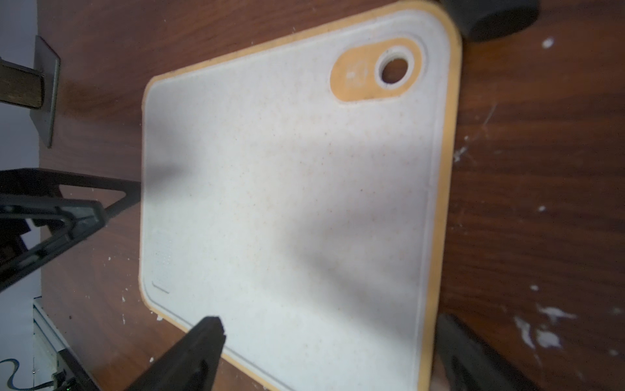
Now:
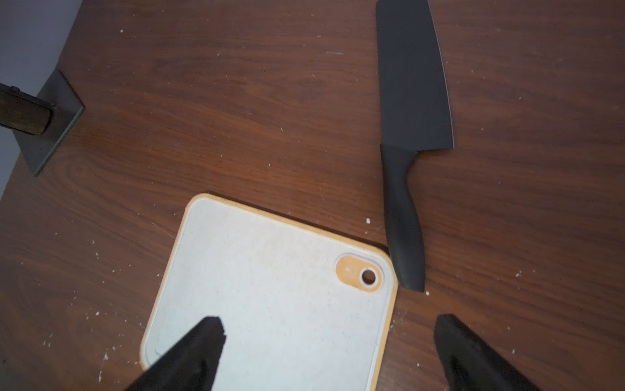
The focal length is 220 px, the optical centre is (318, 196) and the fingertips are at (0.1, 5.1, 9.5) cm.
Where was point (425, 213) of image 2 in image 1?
out of view
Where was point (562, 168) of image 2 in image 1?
out of view
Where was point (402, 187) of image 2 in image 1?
out of view
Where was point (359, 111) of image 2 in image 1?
out of view
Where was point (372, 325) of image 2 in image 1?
[415, 154]
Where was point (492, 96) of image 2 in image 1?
out of view
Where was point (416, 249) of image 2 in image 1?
out of view
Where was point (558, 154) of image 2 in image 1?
out of view
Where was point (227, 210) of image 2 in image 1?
[179, 84]
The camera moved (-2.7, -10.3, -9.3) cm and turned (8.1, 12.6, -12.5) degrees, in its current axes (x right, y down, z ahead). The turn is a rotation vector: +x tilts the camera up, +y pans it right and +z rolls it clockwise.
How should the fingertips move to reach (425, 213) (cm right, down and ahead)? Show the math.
In image 1: out of view, so can't triangulate
Depth by eye ≈ 20.6 cm
Right of the camera = (x − centre x) × depth ÷ focal length = (425 − 318) × 20.6 ÷ 220 = 10.0 cm
Down from the camera = (y − centre y) × depth ÷ focal length = (213 − 196) × 20.6 ÷ 220 = 1.6 cm
From the fingertips = (right, down, depth) − fingertips = (10.0, 1.6, 20.6) − (0.1, 5.1, 9.5) = (9.9, -3.5, 11.1) cm
If I closed now, would that point be between the fingertips? no
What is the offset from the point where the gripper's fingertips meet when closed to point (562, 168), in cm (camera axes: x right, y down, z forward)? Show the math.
In image 1: out of view, so can't triangulate
Depth by eye ≈ 18.4 cm
Right of the camera ≈ 20.5 cm
Down from the camera ≈ -2.2 cm
From the fingertips = (right, down, depth) − fingertips = (20.5, -2.2, 18.4) − (0.1, 5.1, 9.5) = (20.4, -7.3, 8.9) cm
If I closed now, would that point be between the fingertips? no
